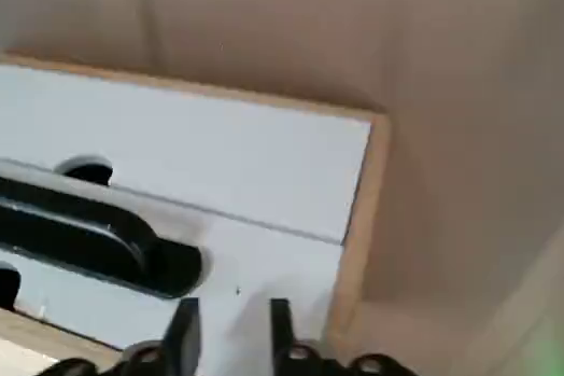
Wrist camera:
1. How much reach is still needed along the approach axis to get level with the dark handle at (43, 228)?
0.058 m.
